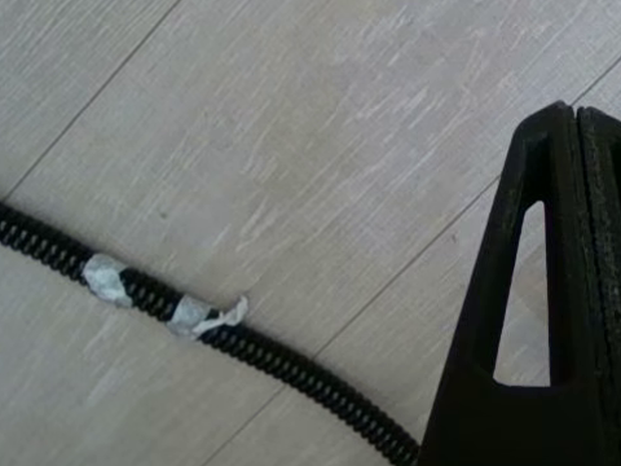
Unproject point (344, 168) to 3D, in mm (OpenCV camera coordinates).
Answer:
(22, -39, 515)

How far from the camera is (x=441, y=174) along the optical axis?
50.6cm

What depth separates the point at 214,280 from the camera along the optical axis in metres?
0.56

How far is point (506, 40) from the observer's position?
462 millimetres

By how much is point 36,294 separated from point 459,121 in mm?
296

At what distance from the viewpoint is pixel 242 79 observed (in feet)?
1.65

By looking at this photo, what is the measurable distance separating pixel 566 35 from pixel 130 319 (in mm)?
334

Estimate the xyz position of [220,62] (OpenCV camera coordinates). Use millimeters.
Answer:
(-49, -98, 500)

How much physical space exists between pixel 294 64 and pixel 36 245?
0.20 meters

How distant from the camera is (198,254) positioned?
55.8cm

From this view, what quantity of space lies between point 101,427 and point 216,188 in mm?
204

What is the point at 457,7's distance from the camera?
0.46 metres

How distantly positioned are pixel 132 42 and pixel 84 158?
0.08 m

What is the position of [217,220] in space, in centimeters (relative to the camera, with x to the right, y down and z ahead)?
(-5.3, -0.8, 54.6)

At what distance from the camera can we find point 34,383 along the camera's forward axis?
2.043ft

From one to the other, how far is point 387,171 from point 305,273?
8.8cm

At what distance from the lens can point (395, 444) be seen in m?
0.57

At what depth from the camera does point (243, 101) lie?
0.51m
